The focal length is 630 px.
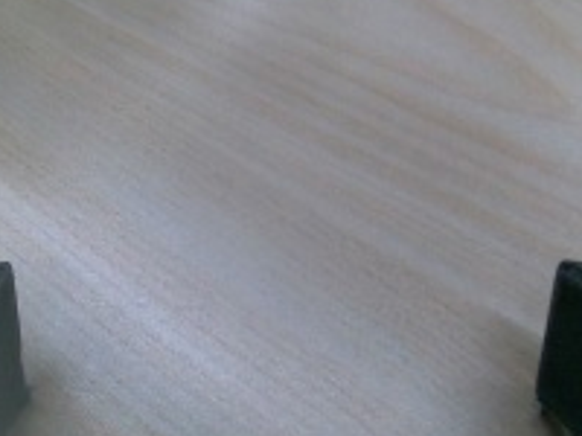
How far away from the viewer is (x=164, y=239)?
0.414 ft

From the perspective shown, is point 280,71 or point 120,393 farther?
point 280,71

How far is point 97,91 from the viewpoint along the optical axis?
145mm

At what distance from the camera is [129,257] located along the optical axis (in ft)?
0.405

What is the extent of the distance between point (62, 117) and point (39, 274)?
0.040 meters

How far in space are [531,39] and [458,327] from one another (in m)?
0.080

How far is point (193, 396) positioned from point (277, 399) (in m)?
0.015

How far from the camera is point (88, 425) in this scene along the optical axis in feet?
0.346

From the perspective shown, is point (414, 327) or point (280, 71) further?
point (280, 71)

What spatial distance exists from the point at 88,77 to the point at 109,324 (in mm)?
63

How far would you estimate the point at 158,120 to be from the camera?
0.142 meters

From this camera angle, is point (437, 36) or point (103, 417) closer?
point (103, 417)

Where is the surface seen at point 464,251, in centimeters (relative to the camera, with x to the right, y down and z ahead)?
(3.4, 0.7, 12.9)

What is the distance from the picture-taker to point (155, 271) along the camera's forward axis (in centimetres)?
12.2

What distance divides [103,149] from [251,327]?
5.3 centimetres

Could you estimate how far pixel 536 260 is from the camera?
0.426 feet

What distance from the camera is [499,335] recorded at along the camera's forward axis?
12.0 centimetres

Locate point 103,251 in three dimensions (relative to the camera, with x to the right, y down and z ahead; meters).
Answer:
(-0.038, 0.007, 0.124)

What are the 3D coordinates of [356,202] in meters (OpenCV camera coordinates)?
(0.013, -0.003, 0.134)

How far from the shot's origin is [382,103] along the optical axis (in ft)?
0.488

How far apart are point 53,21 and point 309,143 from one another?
2.88 inches
